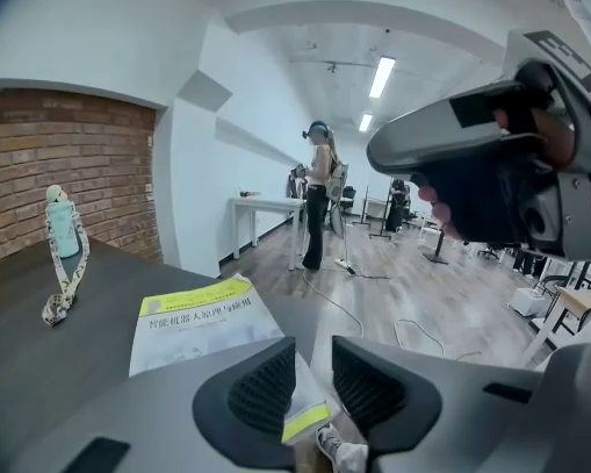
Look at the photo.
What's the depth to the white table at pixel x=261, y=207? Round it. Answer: The white table at pixel x=261, y=207 sits about 81 in away.
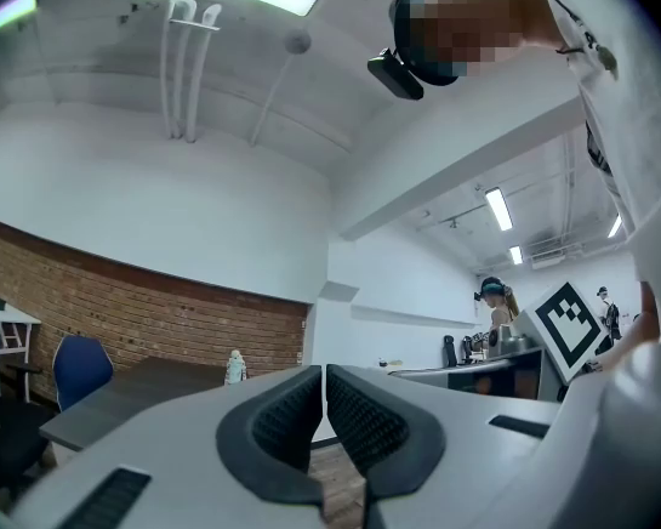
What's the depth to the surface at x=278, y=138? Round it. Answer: The surface at x=278, y=138 sits about 78 in away.
